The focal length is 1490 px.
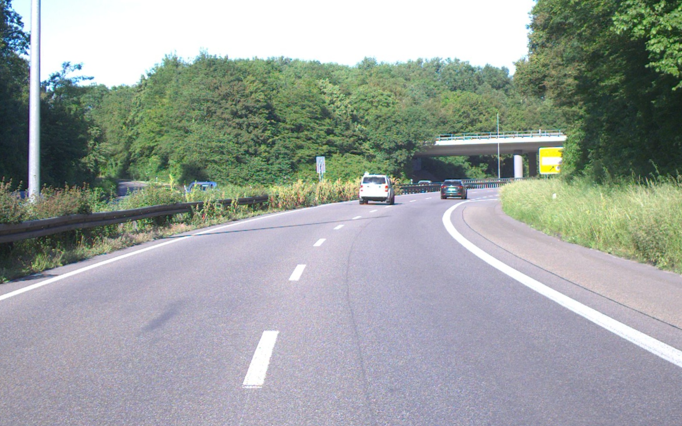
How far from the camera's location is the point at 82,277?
2271cm

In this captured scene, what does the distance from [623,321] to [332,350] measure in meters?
4.63

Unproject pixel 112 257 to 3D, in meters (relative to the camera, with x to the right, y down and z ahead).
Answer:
(-4.33, 0.83, 28.25)

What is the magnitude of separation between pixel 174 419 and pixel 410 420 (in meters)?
1.53

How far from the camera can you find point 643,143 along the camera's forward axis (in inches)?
2256

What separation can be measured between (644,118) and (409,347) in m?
43.3

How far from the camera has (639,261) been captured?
29182 mm

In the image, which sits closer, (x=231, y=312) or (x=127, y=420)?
(x=127, y=420)

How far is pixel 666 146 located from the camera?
5017 cm

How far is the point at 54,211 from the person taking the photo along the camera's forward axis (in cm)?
2865

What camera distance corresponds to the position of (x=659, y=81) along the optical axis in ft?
141

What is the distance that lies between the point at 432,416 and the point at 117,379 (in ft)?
9.38

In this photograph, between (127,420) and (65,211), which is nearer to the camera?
(127,420)

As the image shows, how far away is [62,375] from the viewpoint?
1159 cm

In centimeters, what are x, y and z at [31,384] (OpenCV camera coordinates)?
(-230, 127, 1111)

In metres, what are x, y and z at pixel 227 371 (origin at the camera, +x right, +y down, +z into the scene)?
(-0.91, 1.25, 11.83)

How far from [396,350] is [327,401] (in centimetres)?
340

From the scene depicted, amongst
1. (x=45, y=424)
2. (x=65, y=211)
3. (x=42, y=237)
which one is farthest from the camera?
(x=65, y=211)

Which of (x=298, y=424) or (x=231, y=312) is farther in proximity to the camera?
(x=231, y=312)

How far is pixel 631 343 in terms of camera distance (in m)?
14.5

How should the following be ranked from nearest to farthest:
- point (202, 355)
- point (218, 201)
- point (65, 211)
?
point (202, 355), point (65, 211), point (218, 201)

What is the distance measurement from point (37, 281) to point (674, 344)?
10.5m

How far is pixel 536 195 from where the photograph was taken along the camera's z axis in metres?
58.6
